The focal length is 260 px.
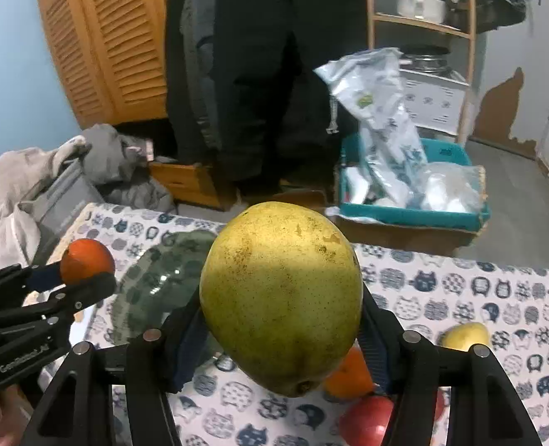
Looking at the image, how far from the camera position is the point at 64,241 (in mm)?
500

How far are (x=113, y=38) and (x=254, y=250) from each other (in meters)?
0.93

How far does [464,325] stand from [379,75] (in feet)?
1.68

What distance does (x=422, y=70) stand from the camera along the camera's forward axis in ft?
1.90

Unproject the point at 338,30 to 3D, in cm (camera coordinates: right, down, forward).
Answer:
(14.5, -44.6, 46.0)

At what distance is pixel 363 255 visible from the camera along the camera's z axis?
1.244 feet

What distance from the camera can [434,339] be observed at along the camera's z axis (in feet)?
0.95

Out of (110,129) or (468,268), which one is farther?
(110,129)

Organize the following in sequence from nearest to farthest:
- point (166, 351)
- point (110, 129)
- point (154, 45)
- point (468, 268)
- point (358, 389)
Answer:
point (166, 351)
point (358, 389)
point (468, 268)
point (154, 45)
point (110, 129)

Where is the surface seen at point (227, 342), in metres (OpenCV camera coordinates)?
(-0.016, 0.041, 0.080)

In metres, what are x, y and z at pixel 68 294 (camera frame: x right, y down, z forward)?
(-0.125, 0.044, 0.114)

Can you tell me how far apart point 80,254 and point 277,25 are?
1.736ft

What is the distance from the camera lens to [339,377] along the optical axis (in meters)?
0.24

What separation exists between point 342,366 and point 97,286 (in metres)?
0.25

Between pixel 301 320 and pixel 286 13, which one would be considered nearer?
pixel 301 320

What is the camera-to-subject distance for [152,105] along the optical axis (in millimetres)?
730

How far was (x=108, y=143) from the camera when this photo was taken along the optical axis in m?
0.75

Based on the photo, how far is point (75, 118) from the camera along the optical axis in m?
0.91

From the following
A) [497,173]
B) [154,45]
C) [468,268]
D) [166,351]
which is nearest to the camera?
[166,351]

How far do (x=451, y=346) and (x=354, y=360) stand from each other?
0.14 m

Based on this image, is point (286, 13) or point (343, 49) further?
point (343, 49)

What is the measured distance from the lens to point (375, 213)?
49.1cm

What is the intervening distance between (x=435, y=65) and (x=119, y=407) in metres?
1.09
